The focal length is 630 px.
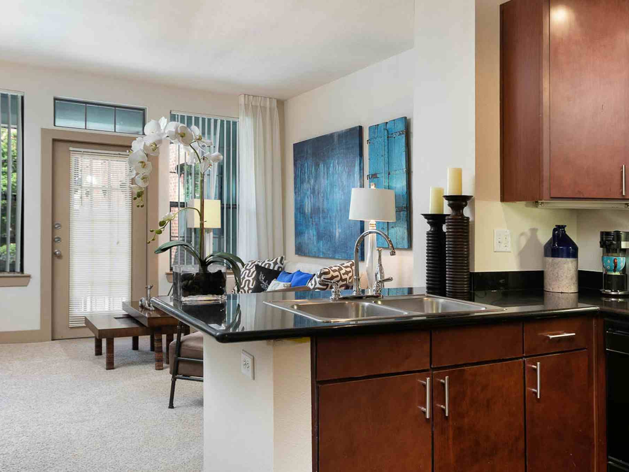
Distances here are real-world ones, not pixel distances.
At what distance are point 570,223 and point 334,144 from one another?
3311 mm

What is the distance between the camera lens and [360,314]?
2.27 metres

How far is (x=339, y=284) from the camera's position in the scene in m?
4.41

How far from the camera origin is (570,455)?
6.92 ft

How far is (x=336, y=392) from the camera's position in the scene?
5.70ft

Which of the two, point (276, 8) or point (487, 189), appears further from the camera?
point (276, 8)

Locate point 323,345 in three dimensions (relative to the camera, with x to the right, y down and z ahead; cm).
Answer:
(3, 30, 173)

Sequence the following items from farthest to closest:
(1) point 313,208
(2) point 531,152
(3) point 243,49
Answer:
(1) point 313,208 → (3) point 243,49 → (2) point 531,152

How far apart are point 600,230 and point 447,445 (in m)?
1.46

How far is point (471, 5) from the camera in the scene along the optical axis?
2.67 metres

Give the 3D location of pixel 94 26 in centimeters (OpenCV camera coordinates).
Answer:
(-157, -152, 483)

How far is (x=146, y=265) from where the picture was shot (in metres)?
6.60

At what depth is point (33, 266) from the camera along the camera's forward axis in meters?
6.14

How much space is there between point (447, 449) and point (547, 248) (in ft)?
3.87

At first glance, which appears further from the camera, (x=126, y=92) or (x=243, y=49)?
(x=126, y=92)

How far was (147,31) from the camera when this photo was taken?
193 inches

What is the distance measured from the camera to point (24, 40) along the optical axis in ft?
17.2

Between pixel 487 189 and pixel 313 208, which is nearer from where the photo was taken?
pixel 487 189

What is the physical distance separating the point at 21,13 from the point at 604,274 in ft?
13.7

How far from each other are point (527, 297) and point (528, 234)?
16.2 inches

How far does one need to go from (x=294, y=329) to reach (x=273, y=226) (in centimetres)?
537

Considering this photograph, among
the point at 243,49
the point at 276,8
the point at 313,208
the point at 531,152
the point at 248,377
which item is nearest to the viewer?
the point at 248,377

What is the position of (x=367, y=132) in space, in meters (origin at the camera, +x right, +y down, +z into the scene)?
(0.48, -0.90, 5.50)
